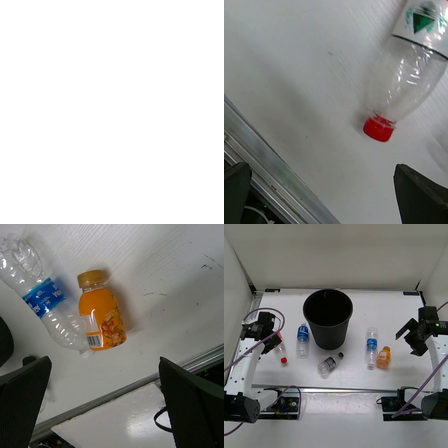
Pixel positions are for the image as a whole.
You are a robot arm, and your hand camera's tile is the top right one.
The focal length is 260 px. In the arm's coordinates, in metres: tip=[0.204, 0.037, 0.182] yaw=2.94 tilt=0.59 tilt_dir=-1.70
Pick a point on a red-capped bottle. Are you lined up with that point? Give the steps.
Red-capped bottle: pixel (415, 51)
Spot straight below the gripper: (334, 111)
Error right in the image ~ 0.088 m
Error up in the image ~ 0.069 m
Image right, in the arm's axes = (cos(yaw), sin(yaw)) = (cos(2.94), sin(2.94)) = (-0.980, 0.200)
Image up, in the arm's axes = (-sin(yaw), cos(yaw)) = (-0.200, -0.980)
Move = error right * image right + error up * image up = 0.088 * (-0.980, 0.200) + 0.069 * (-0.200, -0.980) = (-0.100, -0.050) m
Target = tip + move = (0.204, 0.037) + (-0.100, -0.050) = (0.104, -0.013) m
Length of the move = sqrt((-0.100)**2 + (-0.050)**2) = 0.112 m
Lined up (within 0.02 m)? 0.112 >= 0.02, so no
